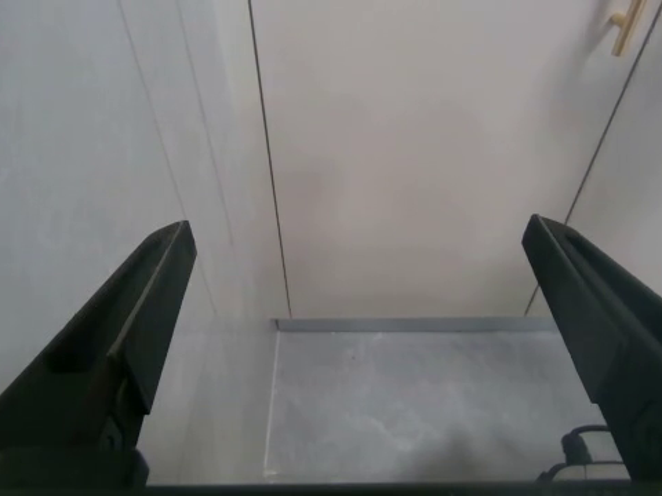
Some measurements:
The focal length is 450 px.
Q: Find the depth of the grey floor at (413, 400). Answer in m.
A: I'd estimate 0.78 m.
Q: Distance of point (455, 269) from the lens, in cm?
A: 68 cm.
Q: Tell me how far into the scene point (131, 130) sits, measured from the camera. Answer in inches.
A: Maybe 9 in.
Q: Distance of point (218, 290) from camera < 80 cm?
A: Yes
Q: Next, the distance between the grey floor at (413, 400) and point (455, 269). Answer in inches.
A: Around 10 in, point to point.
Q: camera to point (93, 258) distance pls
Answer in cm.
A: Estimated at 20 cm.
